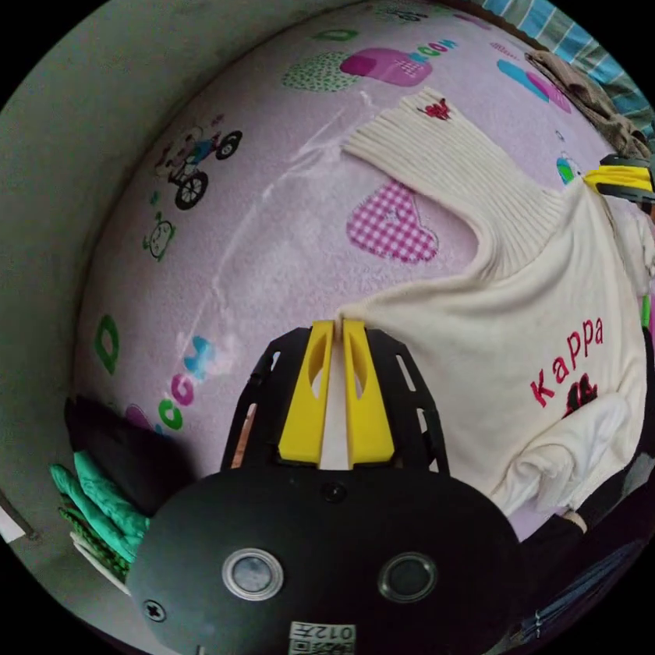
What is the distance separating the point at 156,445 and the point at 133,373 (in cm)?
10.8

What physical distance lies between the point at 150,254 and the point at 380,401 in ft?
0.920

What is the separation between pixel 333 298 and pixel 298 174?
120 mm

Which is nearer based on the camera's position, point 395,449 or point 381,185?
point 395,449

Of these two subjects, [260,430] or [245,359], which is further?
[245,359]

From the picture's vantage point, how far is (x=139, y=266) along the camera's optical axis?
20.1 centimetres

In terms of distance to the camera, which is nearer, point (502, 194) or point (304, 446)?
point (304, 446)

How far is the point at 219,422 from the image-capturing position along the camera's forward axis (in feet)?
0.630

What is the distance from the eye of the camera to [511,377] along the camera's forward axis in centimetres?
15.0

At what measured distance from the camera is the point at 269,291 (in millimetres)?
177

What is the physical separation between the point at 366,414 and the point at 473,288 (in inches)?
5.65

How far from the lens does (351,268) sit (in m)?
0.166

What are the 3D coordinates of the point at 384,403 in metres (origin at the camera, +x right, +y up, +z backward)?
(0.021, -0.028, -0.077)

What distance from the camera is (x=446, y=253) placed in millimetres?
153

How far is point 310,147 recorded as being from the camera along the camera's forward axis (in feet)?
0.544

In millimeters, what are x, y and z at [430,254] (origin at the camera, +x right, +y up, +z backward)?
(82, 58, -156)

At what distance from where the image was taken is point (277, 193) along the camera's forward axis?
0.566 ft

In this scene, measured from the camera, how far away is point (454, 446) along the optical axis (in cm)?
16.1

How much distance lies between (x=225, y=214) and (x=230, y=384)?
16.1cm

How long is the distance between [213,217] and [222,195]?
2.5cm

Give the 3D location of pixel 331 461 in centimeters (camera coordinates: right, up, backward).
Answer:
(0.4, -12.0, -17.5)
